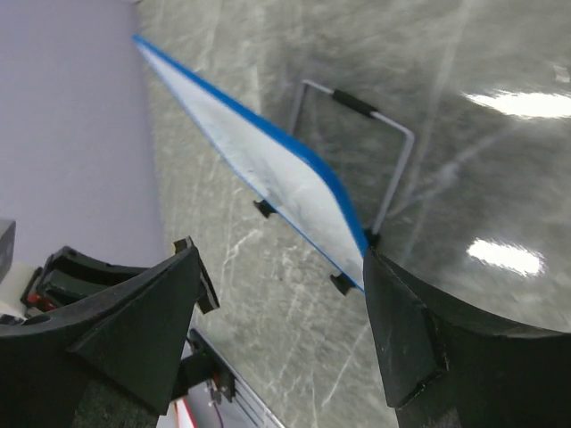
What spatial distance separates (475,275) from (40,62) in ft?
2.81

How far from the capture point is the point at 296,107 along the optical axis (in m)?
0.39

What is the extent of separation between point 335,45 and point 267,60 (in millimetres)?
116

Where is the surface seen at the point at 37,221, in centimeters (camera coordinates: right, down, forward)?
(-55.9, 2.0, 75.8)

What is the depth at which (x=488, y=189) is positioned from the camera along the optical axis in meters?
0.25

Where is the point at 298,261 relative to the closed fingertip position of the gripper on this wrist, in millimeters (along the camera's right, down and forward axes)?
(13, 44, 294)

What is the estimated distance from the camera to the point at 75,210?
79.8 centimetres

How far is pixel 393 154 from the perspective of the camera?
11.96 inches

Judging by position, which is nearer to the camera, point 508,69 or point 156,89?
point 508,69

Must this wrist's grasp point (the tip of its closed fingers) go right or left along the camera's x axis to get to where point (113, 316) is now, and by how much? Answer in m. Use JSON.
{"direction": "left", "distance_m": 0.034}

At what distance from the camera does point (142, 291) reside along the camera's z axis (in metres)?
0.09

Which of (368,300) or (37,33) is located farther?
(37,33)

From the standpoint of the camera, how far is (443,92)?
0.853ft

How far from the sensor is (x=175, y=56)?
0.64m

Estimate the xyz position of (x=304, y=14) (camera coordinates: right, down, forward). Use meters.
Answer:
(0.012, -0.204, 0.360)

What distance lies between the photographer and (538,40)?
0.21 metres

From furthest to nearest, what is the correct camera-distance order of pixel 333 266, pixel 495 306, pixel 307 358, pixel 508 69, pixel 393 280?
1. pixel 307 358
2. pixel 333 266
3. pixel 495 306
4. pixel 508 69
5. pixel 393 280

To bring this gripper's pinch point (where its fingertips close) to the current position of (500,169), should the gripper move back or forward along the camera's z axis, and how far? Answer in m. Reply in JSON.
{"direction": "forward", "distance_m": 0.089}

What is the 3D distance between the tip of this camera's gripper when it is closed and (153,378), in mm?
68

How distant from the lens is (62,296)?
0.26 metres

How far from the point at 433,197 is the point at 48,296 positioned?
0.982 feet

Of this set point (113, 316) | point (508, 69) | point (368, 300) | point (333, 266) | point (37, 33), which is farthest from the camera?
point (37, 33)

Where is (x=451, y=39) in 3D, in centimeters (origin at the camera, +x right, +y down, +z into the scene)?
(11.4, -12.4, 25.0)

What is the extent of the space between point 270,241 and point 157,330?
0.39 m

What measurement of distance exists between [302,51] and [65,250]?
0.30 meters

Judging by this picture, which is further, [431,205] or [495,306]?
[431,205]

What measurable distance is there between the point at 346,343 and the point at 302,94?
0.929 ft
